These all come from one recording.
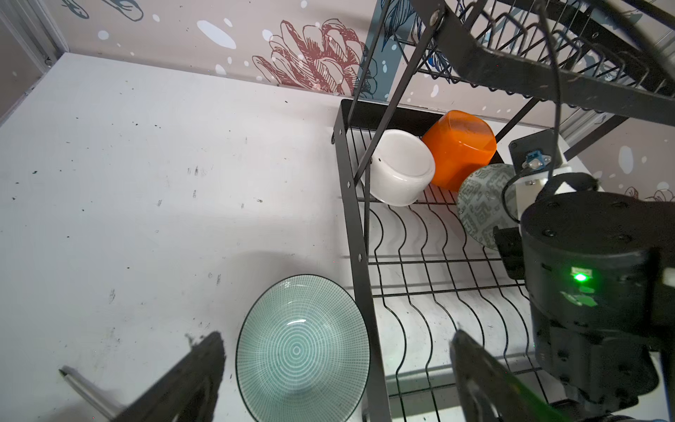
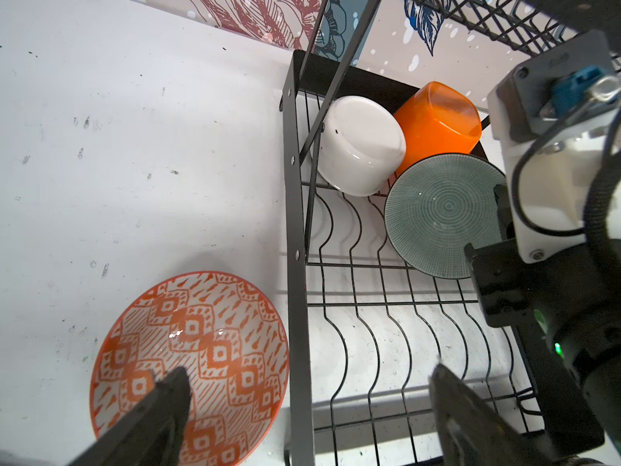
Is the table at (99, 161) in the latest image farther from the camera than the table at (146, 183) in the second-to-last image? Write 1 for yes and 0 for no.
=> 0
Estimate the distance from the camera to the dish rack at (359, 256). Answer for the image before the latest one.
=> approx. 0.264 meters
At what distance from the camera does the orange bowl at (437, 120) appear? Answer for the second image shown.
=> approx. 0.304 meters
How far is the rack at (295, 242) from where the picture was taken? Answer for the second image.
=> approx. 0.235 meters
